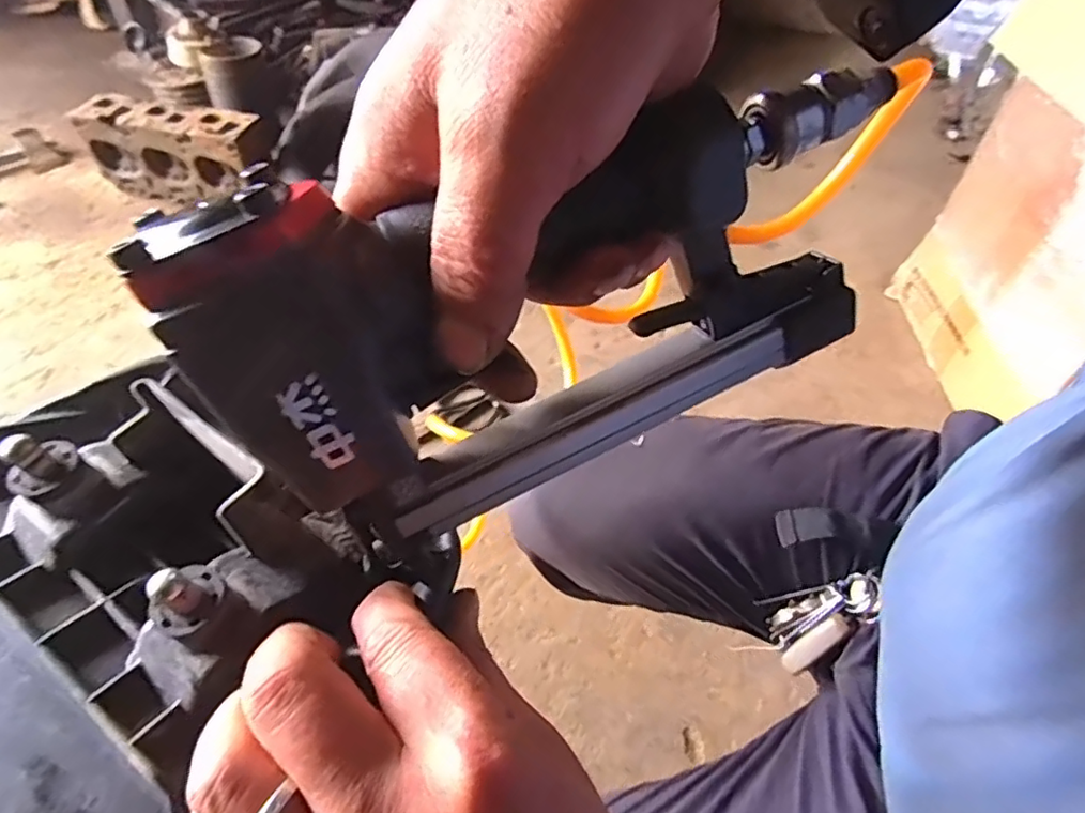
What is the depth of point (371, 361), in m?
0.183
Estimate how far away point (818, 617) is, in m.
0.460
